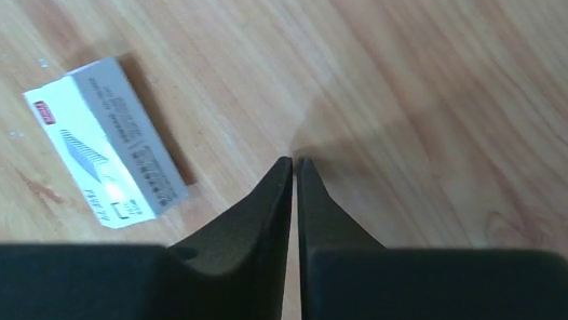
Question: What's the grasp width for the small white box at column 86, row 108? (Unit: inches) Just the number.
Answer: 1.2

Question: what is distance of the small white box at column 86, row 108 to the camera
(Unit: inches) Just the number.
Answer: 5.6

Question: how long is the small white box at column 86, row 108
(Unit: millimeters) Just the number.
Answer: 54

